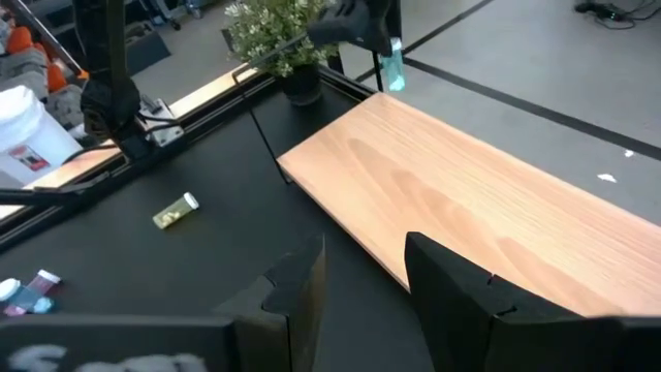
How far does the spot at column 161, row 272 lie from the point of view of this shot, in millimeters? Looks like 443 millimeters.
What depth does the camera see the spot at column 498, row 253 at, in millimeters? 304 millimeters from the camera.
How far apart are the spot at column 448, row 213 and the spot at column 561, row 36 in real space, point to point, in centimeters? They're about 231.3 centimeters apart.
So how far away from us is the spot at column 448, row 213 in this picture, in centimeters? 34.6 centimeters, roughly.
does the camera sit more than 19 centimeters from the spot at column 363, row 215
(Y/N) Y.
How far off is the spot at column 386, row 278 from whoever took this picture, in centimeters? 36.2 centimeters or so.
